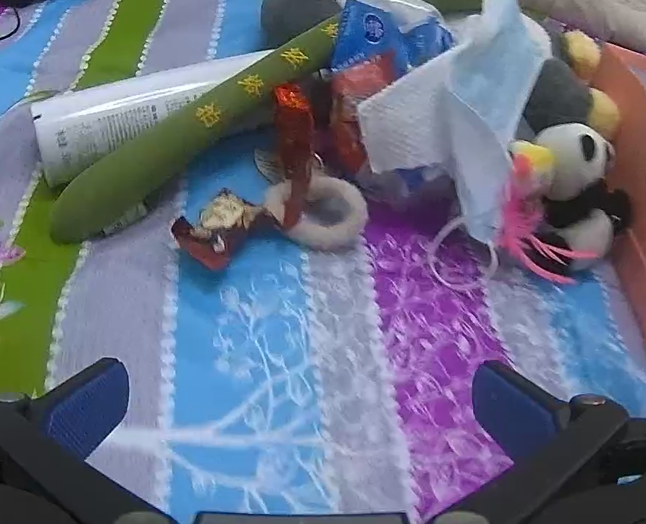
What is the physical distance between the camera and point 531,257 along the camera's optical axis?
1.158 ft

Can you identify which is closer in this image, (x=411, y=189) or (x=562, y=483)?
(x=562, y=483)

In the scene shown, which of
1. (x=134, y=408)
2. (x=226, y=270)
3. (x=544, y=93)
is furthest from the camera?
(x=544, y=93)

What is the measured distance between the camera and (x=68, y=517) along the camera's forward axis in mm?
58

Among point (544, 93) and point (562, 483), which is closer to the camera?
point (562, 483)

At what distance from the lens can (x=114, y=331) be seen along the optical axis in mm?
268

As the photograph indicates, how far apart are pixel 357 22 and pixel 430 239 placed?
15.9 centimetres

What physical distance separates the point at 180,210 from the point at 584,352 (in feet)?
0.901

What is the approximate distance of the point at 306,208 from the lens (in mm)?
352

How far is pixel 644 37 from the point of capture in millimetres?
692

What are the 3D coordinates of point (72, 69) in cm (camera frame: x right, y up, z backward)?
(-21.0, 16.1, -40.2)

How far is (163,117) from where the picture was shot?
339mm

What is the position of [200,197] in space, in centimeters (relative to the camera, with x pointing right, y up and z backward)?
(-8.1, 4.2, -35.0)

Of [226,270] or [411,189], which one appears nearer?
[226,270]

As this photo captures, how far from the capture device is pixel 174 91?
342 mm

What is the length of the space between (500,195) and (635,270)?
0.146 m

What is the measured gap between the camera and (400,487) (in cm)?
25.1

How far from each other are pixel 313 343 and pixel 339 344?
0.047 ft

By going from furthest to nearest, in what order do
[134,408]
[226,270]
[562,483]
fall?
1. [226,270]
2. [134,408]
3. [562,483]

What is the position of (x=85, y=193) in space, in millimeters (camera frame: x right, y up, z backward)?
(-144, 41, -306)

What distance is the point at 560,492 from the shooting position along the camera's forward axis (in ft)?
0.227

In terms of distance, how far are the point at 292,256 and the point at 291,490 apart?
0.146 m

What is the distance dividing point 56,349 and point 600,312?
35.0cm
